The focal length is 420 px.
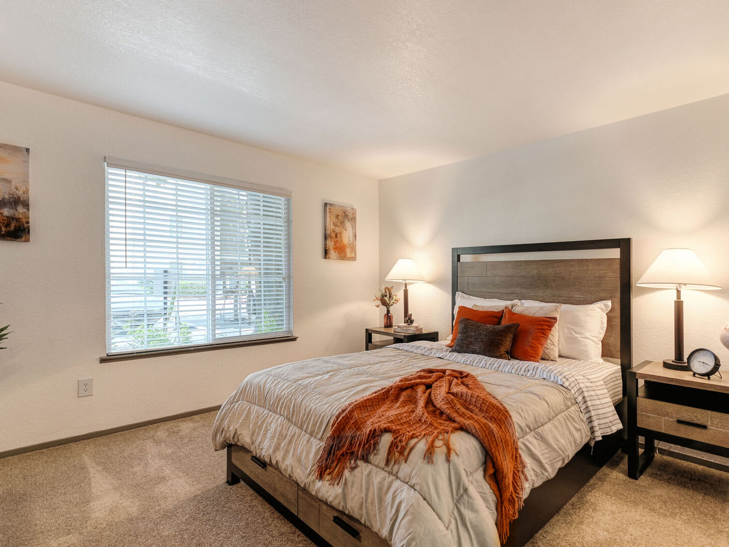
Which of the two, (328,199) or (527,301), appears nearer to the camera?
(527,301)

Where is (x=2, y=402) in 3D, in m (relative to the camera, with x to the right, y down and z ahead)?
(-2.37, 0.86, 3.04)

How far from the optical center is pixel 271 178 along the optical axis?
4303 mm

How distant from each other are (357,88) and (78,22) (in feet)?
4.84

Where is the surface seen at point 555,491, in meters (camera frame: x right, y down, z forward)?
(0.94, 1.07, 1.96)

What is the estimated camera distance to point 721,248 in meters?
2.54

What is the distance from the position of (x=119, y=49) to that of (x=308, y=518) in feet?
8.68

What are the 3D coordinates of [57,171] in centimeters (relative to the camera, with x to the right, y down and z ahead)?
(-217, -73, 324)

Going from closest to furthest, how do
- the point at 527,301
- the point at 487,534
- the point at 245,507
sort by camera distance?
the point at 487,534, the point at 245,507, the point at 527,301

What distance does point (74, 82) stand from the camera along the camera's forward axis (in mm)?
2945

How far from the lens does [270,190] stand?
4280 millimetres

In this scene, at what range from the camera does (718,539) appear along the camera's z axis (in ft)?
5.94

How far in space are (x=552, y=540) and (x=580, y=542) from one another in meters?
0.13

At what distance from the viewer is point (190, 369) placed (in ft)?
12.5

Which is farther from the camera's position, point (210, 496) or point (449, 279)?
point (449, 279)

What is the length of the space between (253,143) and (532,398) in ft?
10.9

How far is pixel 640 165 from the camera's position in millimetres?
2919

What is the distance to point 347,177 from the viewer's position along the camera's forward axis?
4.88m

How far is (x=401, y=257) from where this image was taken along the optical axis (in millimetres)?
4901

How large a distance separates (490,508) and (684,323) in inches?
86.2

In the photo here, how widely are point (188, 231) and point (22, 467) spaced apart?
1967 millimetres

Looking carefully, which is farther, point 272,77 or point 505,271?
point 505,271

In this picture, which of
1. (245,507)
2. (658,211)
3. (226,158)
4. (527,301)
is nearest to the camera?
(245,507)
